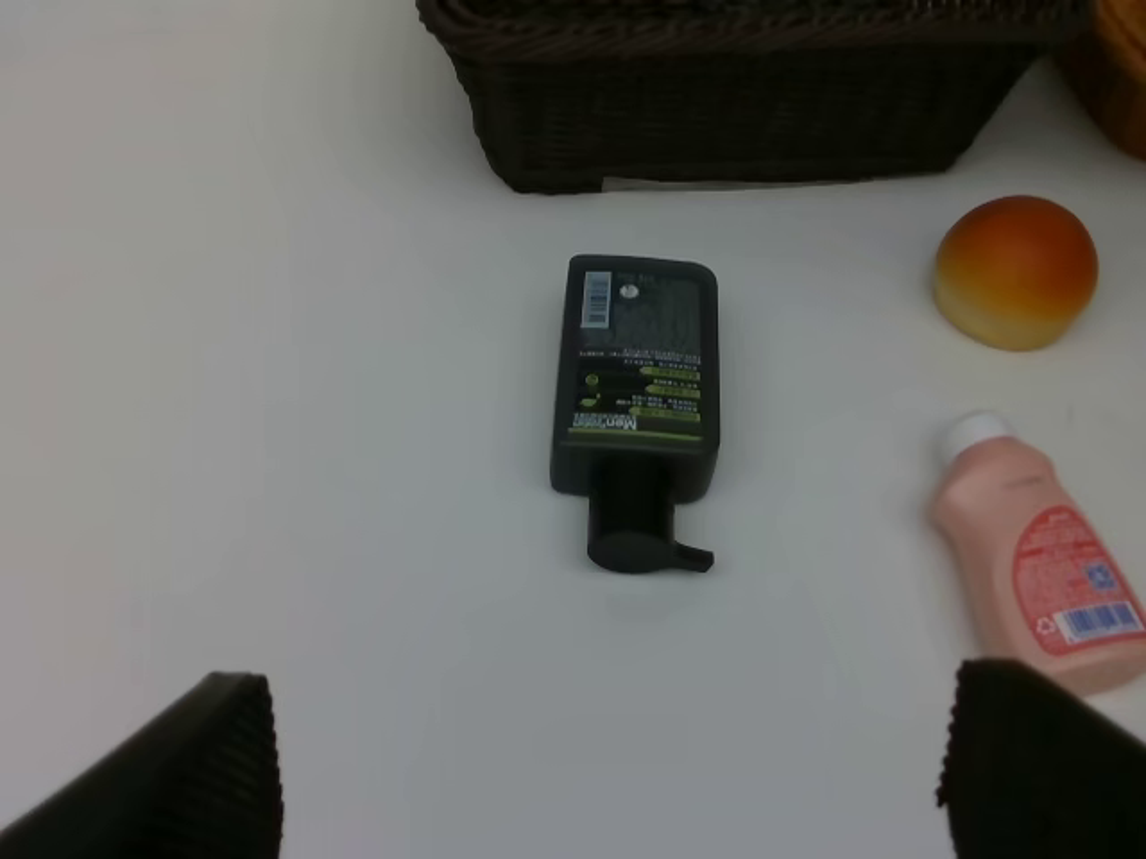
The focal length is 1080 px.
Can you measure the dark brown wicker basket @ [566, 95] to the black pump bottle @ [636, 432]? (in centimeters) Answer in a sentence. The actual distance between the dark brown wicker basket @ [566, 95] and the black pump bottle @ [636, 432] is close to 16 centimetres.
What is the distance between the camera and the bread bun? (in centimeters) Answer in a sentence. The bread bun sits 46 centimetres from the camera.
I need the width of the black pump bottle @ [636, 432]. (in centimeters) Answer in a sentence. In reality, the black pump bottle @ [636, 432] is 6 centimetres wide.
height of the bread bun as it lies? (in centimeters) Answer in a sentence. The bread bun rises 5 centimetres from the work surface.
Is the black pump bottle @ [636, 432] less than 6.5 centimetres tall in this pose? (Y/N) Y
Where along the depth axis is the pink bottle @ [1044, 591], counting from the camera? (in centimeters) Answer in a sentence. Along the camera's viewing axis, the pink bottle @ [1044, 591] is 38 centimetres out.
